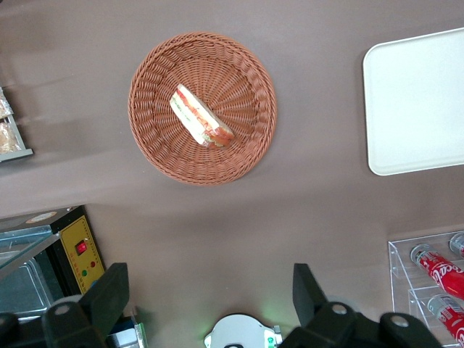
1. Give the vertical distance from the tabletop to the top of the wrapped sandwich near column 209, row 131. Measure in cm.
About 3.8 cm.
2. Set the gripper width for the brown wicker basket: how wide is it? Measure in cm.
About 28.7 cm.
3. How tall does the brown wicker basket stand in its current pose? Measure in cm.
About 5.4 cm.
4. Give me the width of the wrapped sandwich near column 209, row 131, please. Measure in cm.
About 6.2 cm.
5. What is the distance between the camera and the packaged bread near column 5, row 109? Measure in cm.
About 59.7 cm.
